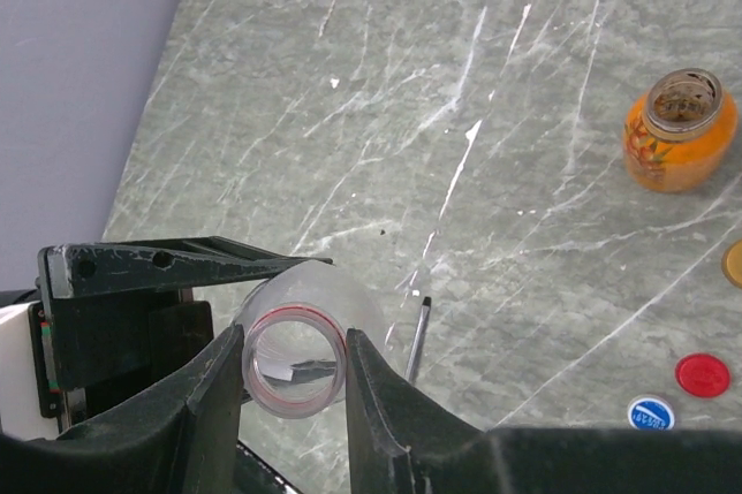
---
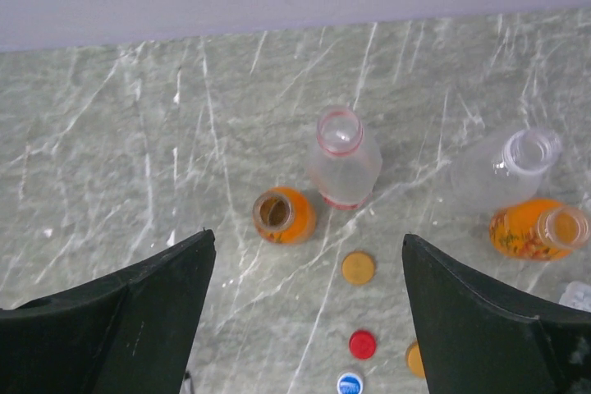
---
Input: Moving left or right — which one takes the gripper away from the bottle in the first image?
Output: left
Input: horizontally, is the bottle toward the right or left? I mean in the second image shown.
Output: right
